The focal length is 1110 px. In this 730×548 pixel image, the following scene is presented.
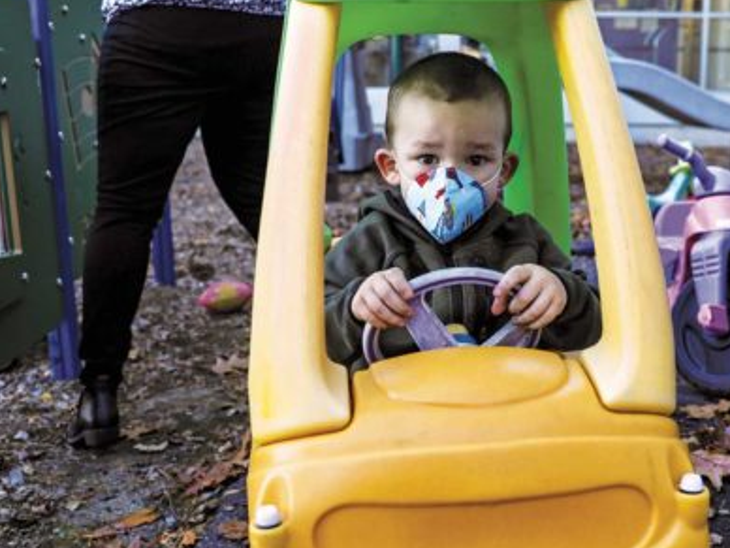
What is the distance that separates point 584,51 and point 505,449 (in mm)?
739

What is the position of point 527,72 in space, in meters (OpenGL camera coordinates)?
(0.40, 0.49, -2.70)

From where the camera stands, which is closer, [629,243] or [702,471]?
[629,243]

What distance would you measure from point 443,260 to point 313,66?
1.63ft

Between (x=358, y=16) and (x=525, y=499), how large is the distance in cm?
123

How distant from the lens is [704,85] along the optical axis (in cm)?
1304

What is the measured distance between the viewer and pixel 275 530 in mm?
1644

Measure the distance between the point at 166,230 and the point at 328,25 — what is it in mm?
4118

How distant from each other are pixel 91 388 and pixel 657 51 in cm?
1094

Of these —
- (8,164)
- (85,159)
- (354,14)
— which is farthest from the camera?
(85,159)

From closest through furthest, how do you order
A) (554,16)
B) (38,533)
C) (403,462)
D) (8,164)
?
(403,462), (554,16), (38,533), (8,164)

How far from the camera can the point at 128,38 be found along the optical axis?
3.28 metres

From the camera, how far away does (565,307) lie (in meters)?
2.09

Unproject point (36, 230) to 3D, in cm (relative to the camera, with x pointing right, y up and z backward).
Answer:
(-117, 15, -408)

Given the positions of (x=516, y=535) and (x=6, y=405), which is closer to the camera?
(x=516, y=535)

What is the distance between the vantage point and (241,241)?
7.18 m

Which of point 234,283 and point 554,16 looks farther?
point 234,283

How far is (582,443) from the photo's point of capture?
5.52ft

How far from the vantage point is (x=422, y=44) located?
40.4 feet

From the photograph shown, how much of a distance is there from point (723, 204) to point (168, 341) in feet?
8.16

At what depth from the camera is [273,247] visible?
1.86 m

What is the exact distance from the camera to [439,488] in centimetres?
165

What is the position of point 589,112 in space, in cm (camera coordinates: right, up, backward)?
(40, 28, -194)
